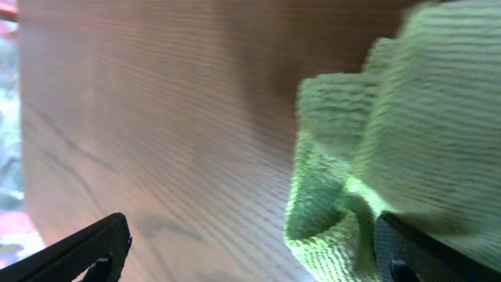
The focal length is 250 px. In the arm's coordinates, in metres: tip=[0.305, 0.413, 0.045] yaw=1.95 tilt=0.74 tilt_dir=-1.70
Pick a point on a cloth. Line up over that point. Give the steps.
Cloth: at (399, 144)
Going straight down, the gripper lands at: (279, 215)
Gap right in the image ≈ 0.042 m
Gap up in the image ≈ 0.034 m
Image right, in the arm's axes = (cos(yaw), sin(yaw)) = (cos(1.95), sin(1.95)) = (-0.370, 0.929)
Image up, in the arm's axes = (-sin(yaw), cos(yaw)) = (-0.929, -0.370)
Move = gap right × image right + gap up × image up = 0.042 × (-0.370, 0.929) + 0.034 × (-0.929, -0.370) = (-0.047, 0.026) m
Goal = tip + move = (0.305, 0.413) + (-0.047, 0.026) = (0.258, 0.439) m
Distance to move = √((-0.047)² + 0.026²) = 0.054 m
Lined up already (within 0.02 m)? 0.054 ≥ 0.02, so no
